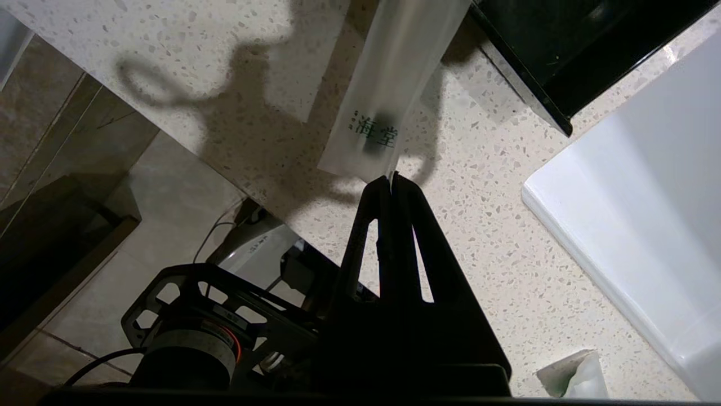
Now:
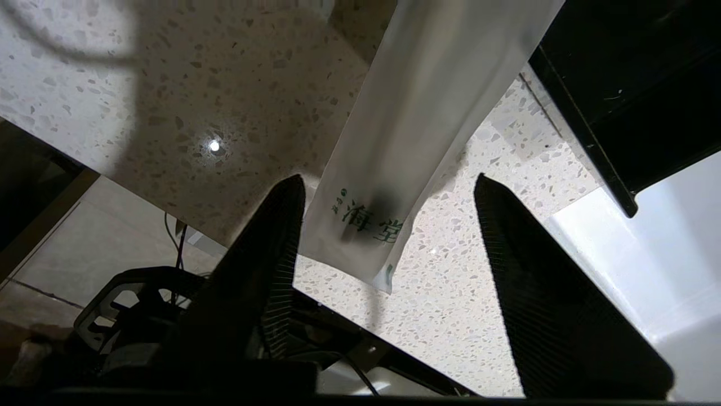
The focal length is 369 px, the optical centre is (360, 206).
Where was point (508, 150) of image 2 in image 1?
[484, 115]
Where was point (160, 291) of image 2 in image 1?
[199, 283]
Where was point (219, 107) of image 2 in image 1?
[268, 85]
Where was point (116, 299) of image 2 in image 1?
[160, 293]
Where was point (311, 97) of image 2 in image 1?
[333, 75]
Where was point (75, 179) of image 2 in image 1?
[115, 228]
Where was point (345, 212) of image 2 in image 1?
[357, 126]
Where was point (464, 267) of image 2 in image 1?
[462, 229]
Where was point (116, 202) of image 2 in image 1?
[150, 252]
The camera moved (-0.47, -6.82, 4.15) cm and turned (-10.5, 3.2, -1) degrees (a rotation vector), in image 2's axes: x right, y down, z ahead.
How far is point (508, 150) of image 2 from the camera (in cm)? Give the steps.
Same point in image 1: (484, 115)
Lens distortion: small
Without the rotation = (484, 115) rotated by (10.5, -3.2, 1) degrees = (471, 44)
Shift in y = 44 - 150 = -106 px
Pixels from centre = 44 - 206 = -162 px
Depth = (focal length * move down - pixels from centre * move ahead) / shift = (369 * (-6.82) - (-162) * 4.15) / (-106) = (-2516.58 - (-672.3)) / (-106) = -1844.28 / (-106) = 17.4 cm
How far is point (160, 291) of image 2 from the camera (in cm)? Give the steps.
Same point in image 1: (199, 283)
Lens distortion: small
Without the rotation = (199, 283) rotated by (10.5, -3.2, 1) degrees = (177, 212)
Shift in y = 212 - 291 = -79 px
Pixels from centre = 212 - 206 = 6 px
Depth = (focal length * move down - pixels from centre * move ahead) / shift = (369 * (-6.82) - 6 * 4.15) / (-79) = (-2516.58 - 24.9) / (-79) = -2541.48 / (-79) = 32.2 cm
